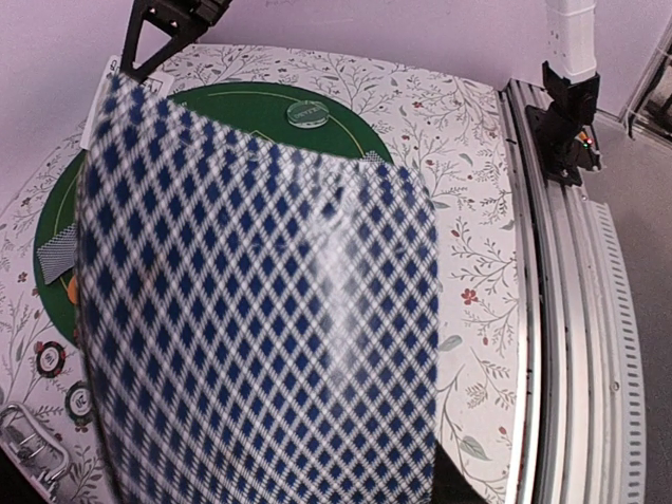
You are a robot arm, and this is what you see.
Question: Let me know the depth of the point at (464,90).
Answer: 581 millimetres.

Question: Is the point at (325,81) more distant from the camera than 310 millimetres? Return a boolean.
Answer: True

Question: Identify whichever of the deck at (262,316) and the point at (73,398) lies farther from the camera.
Answer: The point at (73,398).

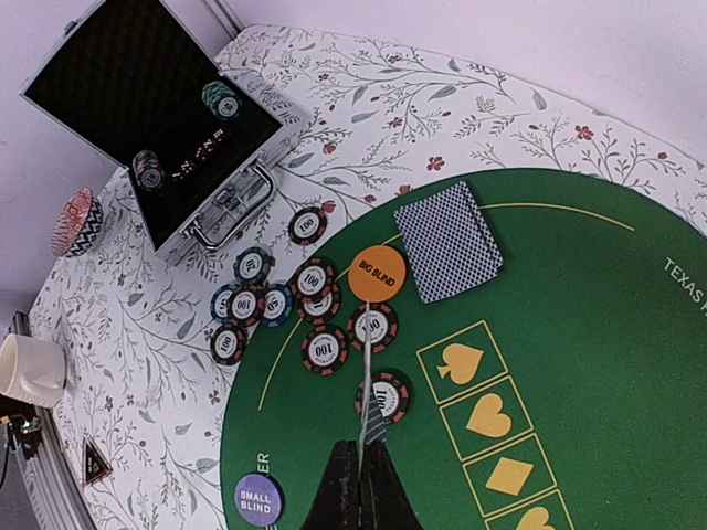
Question: Let me know the depth of the point at (349,463).
Answer: 79 millimetres.

Question: Is the chips at (323,351) more distant from the camera than 430 millimetres? Return a boolean.
Answer: False

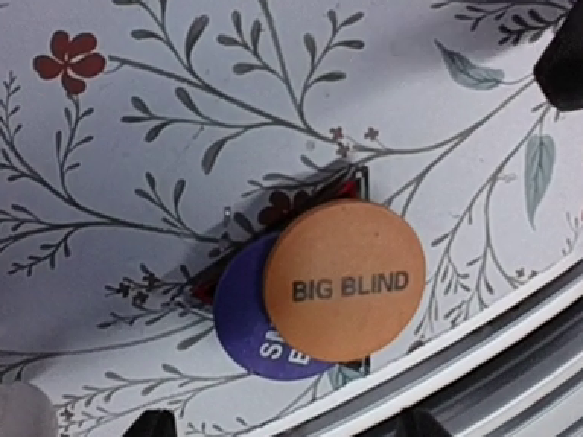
Question: Let me know the depth of the small black marker at (328,185).
Answer: 156 millimetres.

Question: Is the metal rail at (562,376) more distant from the camera than 300 millimetres? Return a boolean.
Answer: False

